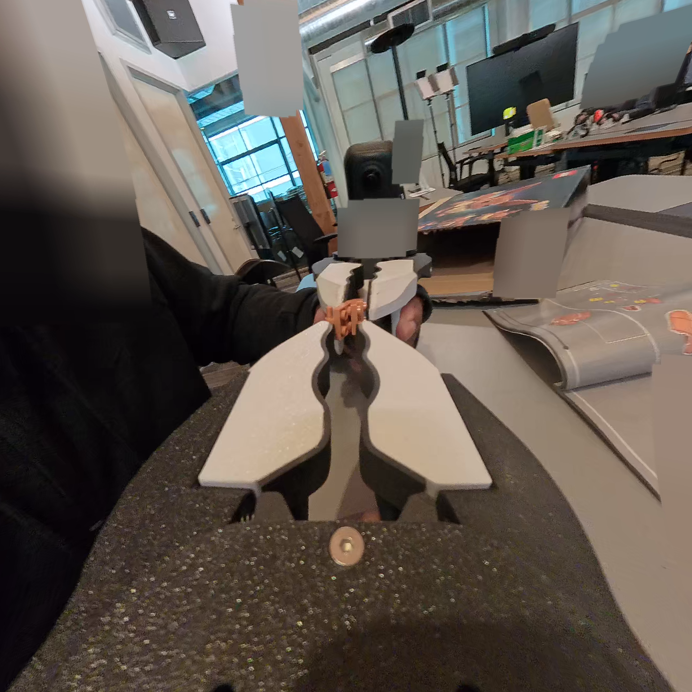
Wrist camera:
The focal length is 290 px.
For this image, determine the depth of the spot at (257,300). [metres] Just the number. 0.375
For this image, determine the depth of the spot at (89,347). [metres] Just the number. 0.237
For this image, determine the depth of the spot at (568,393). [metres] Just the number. 0.210
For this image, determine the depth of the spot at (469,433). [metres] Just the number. 0.075
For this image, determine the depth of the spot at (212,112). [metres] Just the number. 4.214
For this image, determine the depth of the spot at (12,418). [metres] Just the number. 0.187
